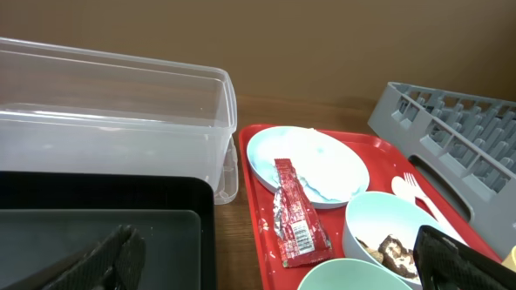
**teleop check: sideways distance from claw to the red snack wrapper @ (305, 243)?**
Right 2.7 cm.

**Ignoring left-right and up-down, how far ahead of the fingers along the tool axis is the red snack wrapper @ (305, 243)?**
14.6 cm.

